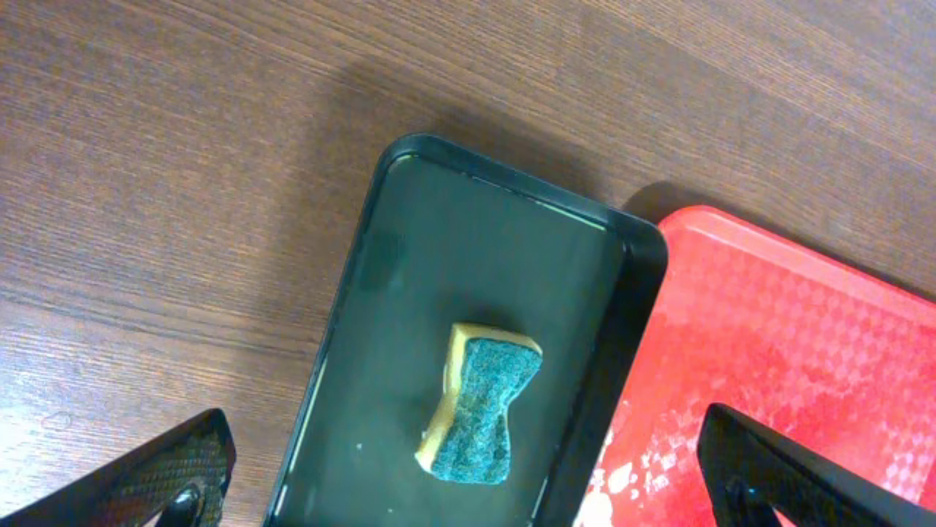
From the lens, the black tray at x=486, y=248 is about 304 mm away.
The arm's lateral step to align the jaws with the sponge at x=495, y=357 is 16 mm to the right.
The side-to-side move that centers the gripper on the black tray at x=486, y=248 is 11 mm to the right.
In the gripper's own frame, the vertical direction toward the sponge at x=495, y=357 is down.
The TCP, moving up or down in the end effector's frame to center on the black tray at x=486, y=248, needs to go 52 mm down.
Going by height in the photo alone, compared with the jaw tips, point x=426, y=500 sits lower.
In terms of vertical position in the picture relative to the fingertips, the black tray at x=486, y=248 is further up.
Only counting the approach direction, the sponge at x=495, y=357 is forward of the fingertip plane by 160 mm.
